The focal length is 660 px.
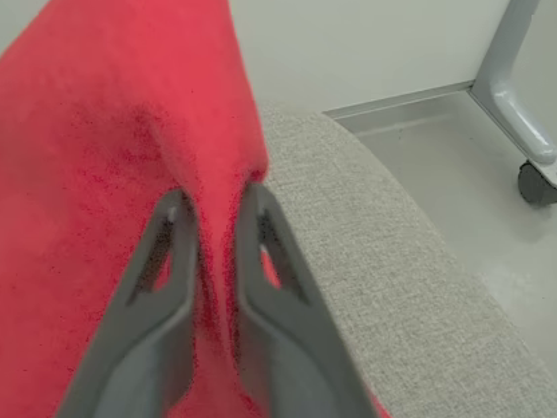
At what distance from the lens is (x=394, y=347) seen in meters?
0.311

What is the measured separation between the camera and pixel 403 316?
32.1 centimetres

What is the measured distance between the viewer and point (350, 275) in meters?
0.335

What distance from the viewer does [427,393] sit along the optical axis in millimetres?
295
